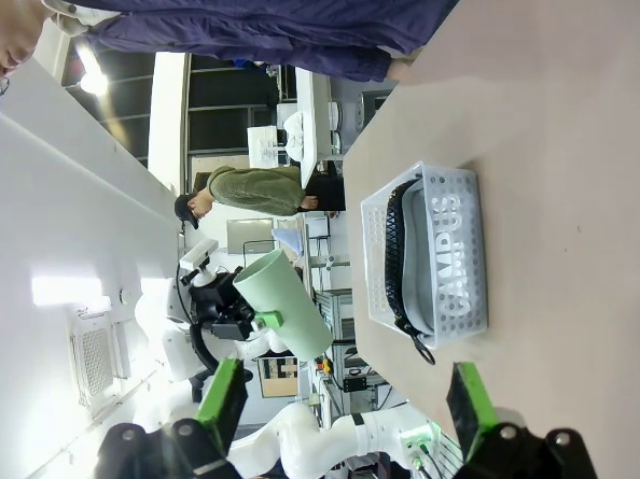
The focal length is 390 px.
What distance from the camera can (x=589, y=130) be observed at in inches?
9.74

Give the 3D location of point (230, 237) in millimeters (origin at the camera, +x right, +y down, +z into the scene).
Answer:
(-1321, -35, 5616)

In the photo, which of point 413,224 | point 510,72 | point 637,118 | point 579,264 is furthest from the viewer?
point 413,224

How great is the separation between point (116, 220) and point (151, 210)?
40.17 inches

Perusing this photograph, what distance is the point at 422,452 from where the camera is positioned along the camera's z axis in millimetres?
846

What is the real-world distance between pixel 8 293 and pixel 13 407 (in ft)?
2.166

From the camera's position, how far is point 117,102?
4.955 metres

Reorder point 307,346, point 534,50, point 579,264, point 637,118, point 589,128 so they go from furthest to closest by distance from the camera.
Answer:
1. point 307,346
2. point 534,50
3. point 579,264
4. point 589,128
5. point 637,118

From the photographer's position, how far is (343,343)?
7.550ft

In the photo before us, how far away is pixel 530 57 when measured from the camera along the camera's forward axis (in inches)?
11.97

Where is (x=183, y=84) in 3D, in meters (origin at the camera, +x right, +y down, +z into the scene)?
(-2.018, -2.305, 5.224)

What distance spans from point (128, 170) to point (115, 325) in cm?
162.4

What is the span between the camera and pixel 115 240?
3376 mm

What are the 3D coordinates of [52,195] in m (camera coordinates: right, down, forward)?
(-1.878, -0.320, 2.272)

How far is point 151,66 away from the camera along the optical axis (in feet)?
16.313

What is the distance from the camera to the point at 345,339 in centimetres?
233.3

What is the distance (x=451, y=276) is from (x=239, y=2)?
466 millimetres

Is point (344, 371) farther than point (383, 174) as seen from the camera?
Yes

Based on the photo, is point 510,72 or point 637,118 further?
point 510,72

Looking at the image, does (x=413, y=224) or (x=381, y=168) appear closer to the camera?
(x=413, y=224)

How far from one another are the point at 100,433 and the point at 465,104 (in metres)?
3.293

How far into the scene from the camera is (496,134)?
38.5 centimetres

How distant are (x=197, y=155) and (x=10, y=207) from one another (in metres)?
4.024
